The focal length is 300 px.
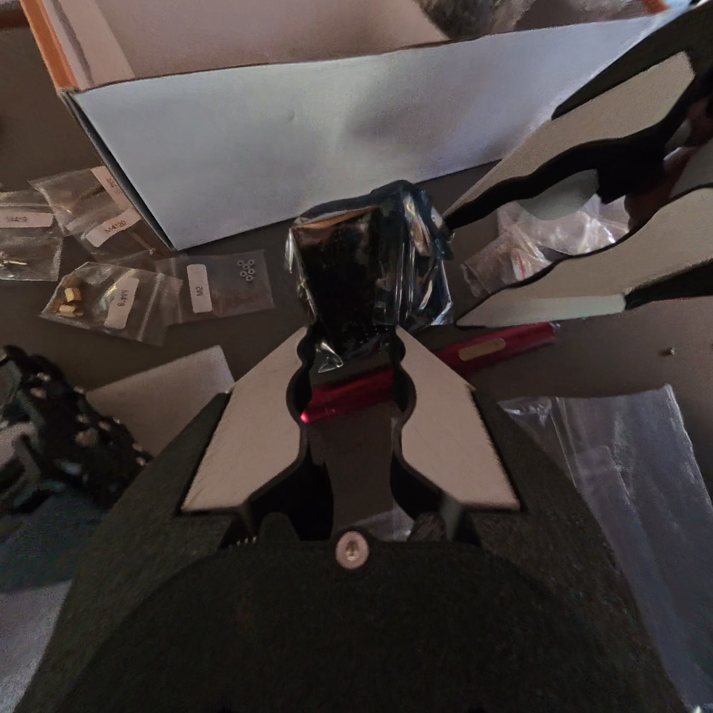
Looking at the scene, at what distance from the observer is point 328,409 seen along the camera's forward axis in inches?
6.08

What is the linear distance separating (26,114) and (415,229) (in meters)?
0.265

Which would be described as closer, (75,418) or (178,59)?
(75,418)

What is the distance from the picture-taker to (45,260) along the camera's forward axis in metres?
0.167

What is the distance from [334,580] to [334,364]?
0.356 ft

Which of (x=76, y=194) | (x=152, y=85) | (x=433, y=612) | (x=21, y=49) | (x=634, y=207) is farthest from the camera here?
(x=21, y=49)

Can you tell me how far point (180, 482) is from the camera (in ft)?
0.218

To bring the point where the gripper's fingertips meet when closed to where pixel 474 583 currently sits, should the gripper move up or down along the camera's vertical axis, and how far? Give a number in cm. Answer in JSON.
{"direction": "down", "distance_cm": 5.0}

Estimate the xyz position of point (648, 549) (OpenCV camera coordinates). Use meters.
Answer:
(0.167, 0.110, 0.171)

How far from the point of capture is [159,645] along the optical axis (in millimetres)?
41

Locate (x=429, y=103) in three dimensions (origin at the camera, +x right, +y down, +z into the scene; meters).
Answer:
(0.041, -0.141, 0.166)

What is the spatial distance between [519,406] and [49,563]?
0.228 meters

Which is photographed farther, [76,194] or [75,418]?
[76,194]

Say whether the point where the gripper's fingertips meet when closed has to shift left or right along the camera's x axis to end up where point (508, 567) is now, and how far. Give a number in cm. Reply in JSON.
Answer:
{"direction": "right", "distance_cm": 2.5}

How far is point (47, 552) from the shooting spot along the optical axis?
103 mm

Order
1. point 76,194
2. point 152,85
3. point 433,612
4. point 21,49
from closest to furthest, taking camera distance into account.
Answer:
point 433,612 → point 152,85 → point 76,194 → point 21,49

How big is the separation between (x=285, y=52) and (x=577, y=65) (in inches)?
7.47

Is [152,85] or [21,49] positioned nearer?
[152,85]

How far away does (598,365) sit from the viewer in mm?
204

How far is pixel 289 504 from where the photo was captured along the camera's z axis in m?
0.071

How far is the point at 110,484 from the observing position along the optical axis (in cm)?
10.4

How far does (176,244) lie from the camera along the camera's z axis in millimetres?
174

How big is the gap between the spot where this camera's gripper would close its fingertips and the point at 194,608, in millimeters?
122

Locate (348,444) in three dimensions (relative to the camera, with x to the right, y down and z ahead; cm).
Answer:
(-0.4, 4.8, 16.4)

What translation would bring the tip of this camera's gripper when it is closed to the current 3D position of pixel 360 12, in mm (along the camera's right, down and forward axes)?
(2, -213, 45)

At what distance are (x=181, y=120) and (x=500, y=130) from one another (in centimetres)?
21.0

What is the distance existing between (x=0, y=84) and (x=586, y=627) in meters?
0.377
